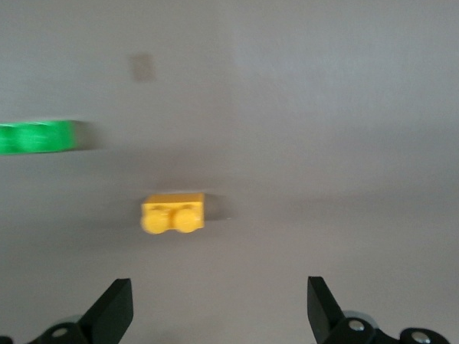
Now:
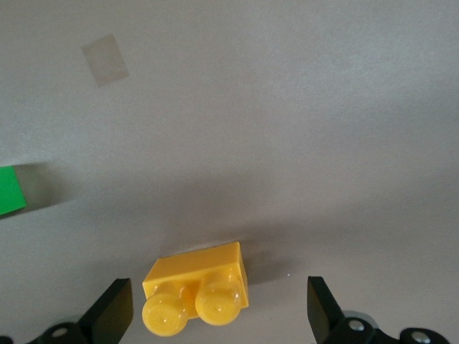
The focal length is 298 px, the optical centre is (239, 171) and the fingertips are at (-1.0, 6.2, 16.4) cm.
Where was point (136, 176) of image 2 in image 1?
[148, 140]
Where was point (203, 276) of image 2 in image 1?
[179, 206]
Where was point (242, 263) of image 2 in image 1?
[203, 205]
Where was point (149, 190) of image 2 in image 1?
[155, 150]
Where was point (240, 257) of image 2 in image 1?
[203, 201]
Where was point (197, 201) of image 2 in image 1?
[183, 163]
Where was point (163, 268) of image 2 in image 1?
[156, 199]
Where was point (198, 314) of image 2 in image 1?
[173, 224]
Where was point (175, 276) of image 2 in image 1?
[162, 204]
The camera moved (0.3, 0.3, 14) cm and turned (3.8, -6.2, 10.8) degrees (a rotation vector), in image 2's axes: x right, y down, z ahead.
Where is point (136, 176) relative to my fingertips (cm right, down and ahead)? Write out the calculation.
Match in image 1: (148, 140)
Lens distortion: small
Without the rotation = (148, 140) rotated by (-3.8, 6.2, -10.8) degrees = (180, 174)
Disparity in x = 180 − 136 = 44 px
Pixels from centre = 180 − 239 = -59 px
Depth = (focal length × move right − pixels from centre × move ahead) / disparity = (298 × 0.3 − (-59) × 14) / 44 = (89.4 − (-826)) / 44 = 915.4 / 44 = 20.8 cm
Right of the camera = (x − centre x) × depth / focal length = (136 − 239) × 20.8 / 298 = -7.2 cm
Down from the camera = (y − centre y) × depth / focal length = (176 − 171) × 20.8 / 298 = 0.3 cm
From the fingertips = (right, down, depth) − fingertips = (-7.2, 0.3, 20.8) − (-1.0, 6.2, 16.4) = (-6.2, -5.9, 4.4) cm
If I closed now, would that point be between the fingertips? no
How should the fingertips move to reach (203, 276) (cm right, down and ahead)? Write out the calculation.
Match in image 1: (179, 206)
Lens distortion: small
Without the rotation = (179, 206) rotated by (-3.8, 6.2, -10.8) degrees = (221, 233)
Disparity in y = 233 − 276 = -43 px
Pixels from centre = 233 − 171 = 62 px
Depth = (focal length × move down − pixels from centre × move ahead) / disparity = (298 × 0.3 − 62 × 14) / (-43) = (89.4 − 868) / (-43) = -778.6 / (-43) = 18.1 cm
Right of the camera = (x − centre x) × depth / focal length = (203 − 239) × 18.1 / 298 = -2.2 cm
Down from the camera = (y − centre y) × depth / focal length = (276 − 171) × 18.1 / 298 = 6.4 cm
From the fingertips = (right, down, depth) − fingertips = (-2.2, 6.4, 18.1) − (-1.0, 6.2, 16.4) = (-1.2, 0.2, 1.7) cm
If I closed now, would that point be between the fingertips? no
